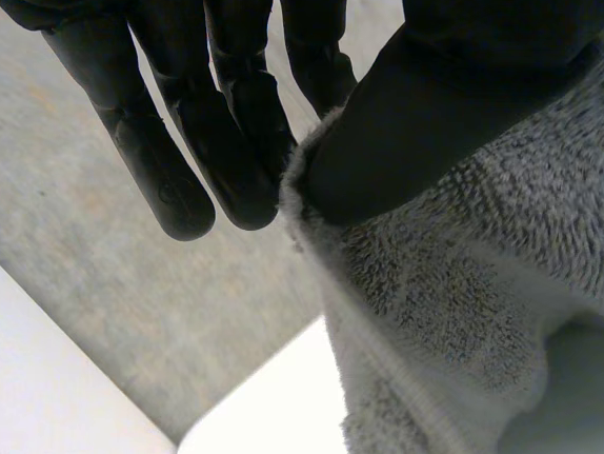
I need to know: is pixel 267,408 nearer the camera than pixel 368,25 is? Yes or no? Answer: Yes.
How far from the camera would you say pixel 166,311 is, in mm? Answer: ~717 millimetres.
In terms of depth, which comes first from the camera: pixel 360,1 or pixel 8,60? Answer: Pixel 8,60.
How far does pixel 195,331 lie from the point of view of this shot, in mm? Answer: ~730 millimetres.
